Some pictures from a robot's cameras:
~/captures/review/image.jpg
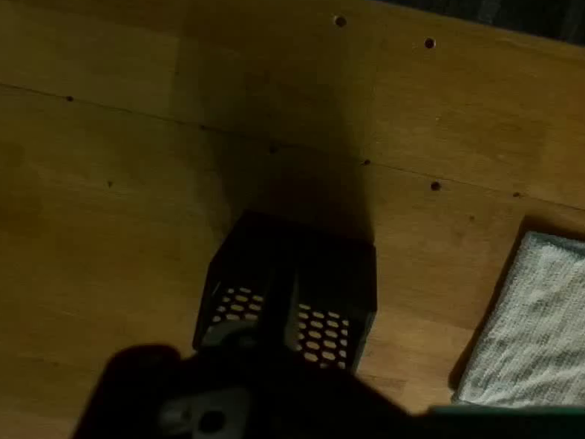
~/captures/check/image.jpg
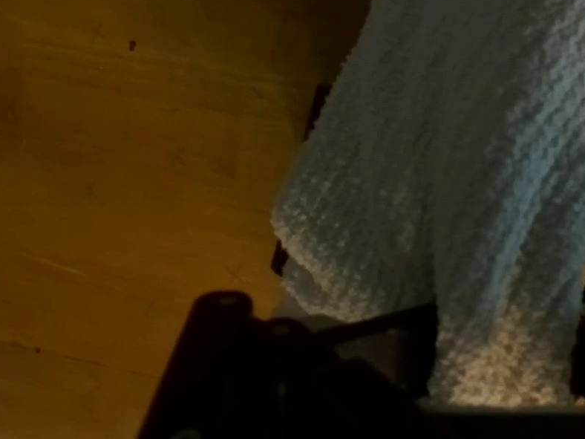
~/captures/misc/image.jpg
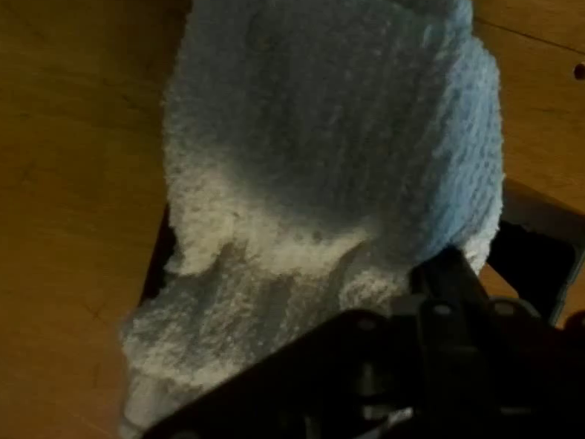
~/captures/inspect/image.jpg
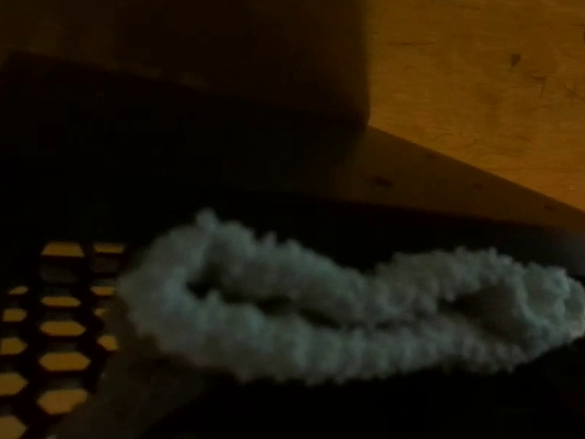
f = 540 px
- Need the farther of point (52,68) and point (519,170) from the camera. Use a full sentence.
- Between point (519,170) and point (52,68), the one that lies farther from the camera is point (519,170).
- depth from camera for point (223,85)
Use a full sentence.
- Looking through the camera, point (223,85) is about 21.5 centimeters away.
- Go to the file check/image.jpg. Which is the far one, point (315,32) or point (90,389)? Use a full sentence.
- Measured from the camera, the farther of point (315,32) and point (90,389) is point (90,389).
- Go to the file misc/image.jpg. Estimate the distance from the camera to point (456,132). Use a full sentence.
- The distance between the lens and point (456,132) is 15.7 centimeters.
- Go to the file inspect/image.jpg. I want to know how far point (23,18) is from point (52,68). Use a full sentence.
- Between point (23,18) and point (52,68), the distance is 2.6 centimeters.
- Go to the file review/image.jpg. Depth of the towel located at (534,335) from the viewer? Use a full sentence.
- Looking through the camera, the towel located at (534,335) is about 54.9 centimeters away.
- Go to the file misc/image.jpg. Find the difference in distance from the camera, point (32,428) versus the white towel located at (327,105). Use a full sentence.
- Subtracting the depth of the white towel located at (327,105) from that of point (32,428) gives 17.6 centimeters.
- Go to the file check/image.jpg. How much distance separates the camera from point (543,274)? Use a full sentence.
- Point (543,274) is at a depth of 11.8 centimeters.
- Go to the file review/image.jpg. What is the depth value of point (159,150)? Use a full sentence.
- From where the picture was taken, point (159,150) is about 54.1 centimeters away.
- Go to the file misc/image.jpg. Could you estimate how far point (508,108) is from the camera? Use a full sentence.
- The camera sees point (508,108) at a depth of 28.5 centimeters.
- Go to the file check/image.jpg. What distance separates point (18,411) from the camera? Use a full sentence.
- The depth of point (18,411) is 44.6 centimeters.
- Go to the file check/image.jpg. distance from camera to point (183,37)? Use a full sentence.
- The distance between the camera and point (183,37) comes out to 34.2 centimeters.
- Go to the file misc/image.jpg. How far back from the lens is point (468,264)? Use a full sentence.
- The camera sees point (468,264) at a depth of 15.2 centimeters.
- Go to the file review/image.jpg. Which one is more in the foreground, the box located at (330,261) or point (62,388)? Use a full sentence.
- Of point (62,388) and the box located at (330,261), the one nearer the lens is the box located at (330,261).
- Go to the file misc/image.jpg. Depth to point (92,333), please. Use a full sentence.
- Point (92,333) has a depth from the camera of 32.9 centimeters.
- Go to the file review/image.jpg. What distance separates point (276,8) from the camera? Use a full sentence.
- Along the camera's viewing axis, point (276,8) is 47.5 centimeters out.
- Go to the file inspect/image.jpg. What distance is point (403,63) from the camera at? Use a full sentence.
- The depth at point (403,63) is 22.3 centimeters.
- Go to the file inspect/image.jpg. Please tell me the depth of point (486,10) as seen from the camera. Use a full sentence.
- Point (486,10) lies at roughly 22.2 centimeters from the camera.
